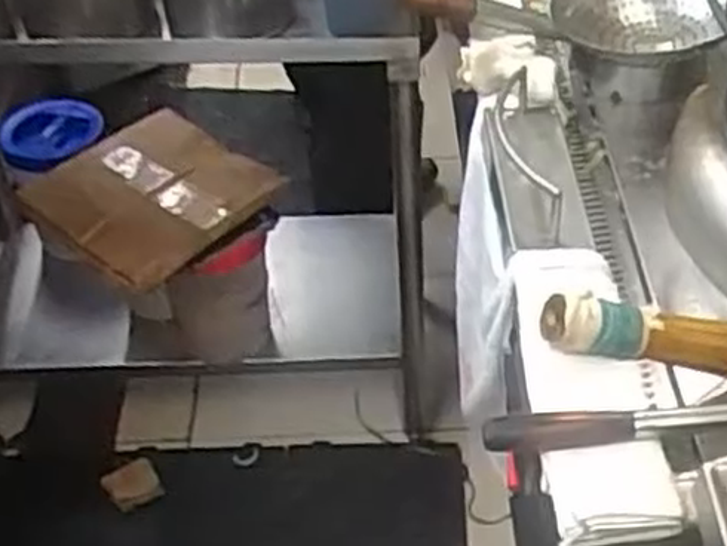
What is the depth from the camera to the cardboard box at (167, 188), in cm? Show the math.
Opposite edges: (15, 193), (286, 180)
True span parallel to the image plane: about 40.6 cm
Span in the image = sqrt((286 - 15)^2 + (193 - 180)^2) = 271 px
Focal length: about 1050 px
Distance from the camera = focal length * true span / span in the image = 1050 * 40.6 / 271 = 157.3 cm
